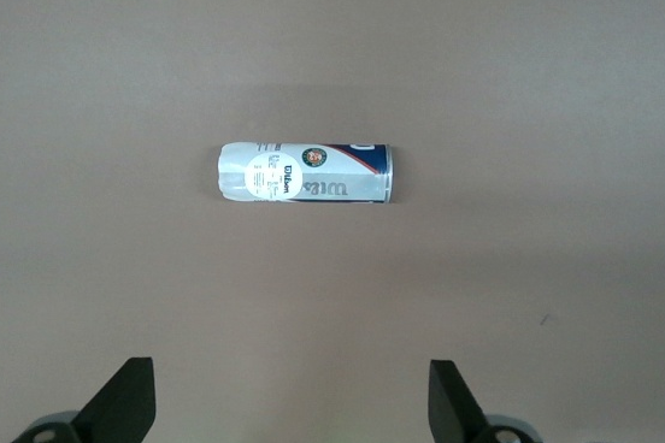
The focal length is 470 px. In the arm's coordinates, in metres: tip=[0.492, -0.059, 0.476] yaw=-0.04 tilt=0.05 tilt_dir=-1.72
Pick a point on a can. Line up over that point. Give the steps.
Can: pixel (257, 172)
Going straight down, the gripper lands at: (315, 207)
Gap right in the image ≈ -0.068 m
Gap up in the image ≈ 0.052 m
Image right, in the arm's axes = (cos(yaw), sin(yaw)) = (cos(-0.04), sin(-0.04)) = (0.999, -0.040)
Image up, in the arm's axes = (-sin(yaw), cos(yaw)) = (0.040, 0.999)
Move = gap right * image right + gap up * image up = -0.068 * (0.999, -0.040) + 0.052 * (0.040, 0.999) = (-0.066, 0.055) m
New position = tip + move = (0.492, -0.059) + (-0.066, 0.055) = (0.426, -0.004) m
Length of the move = sqrt((-0.066)^2 + 0.055^2) = 0.086 m
Lined up to begin with (within 0.02 m)? 0.086 >= 0.02, so no
